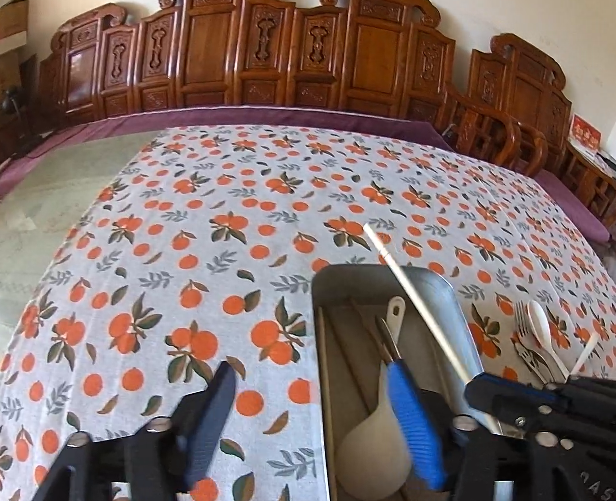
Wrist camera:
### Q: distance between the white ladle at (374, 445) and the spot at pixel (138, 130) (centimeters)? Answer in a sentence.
In the real scene, the white ladle at (374, 445) and the spot at pixel (138, 130) are separated by 115.7 cm, point to point.

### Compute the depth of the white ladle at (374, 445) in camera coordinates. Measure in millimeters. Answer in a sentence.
The camera sees the white ladle at (374, 445) at a depth of 159 mm.

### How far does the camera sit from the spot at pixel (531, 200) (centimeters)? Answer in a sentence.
The camera sees the spot at pixel (531, 200) at a depth of 54.4 cm.

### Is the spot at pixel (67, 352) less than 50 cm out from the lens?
Yes.

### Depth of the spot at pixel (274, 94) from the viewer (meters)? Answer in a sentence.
From where the picture was taken, the spot at pixel (274, 94) is about 1.132 m away.

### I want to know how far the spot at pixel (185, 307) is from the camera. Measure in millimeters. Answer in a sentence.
Looking through the camera, the spot at pixel (185, 307) is about 254 mm away.

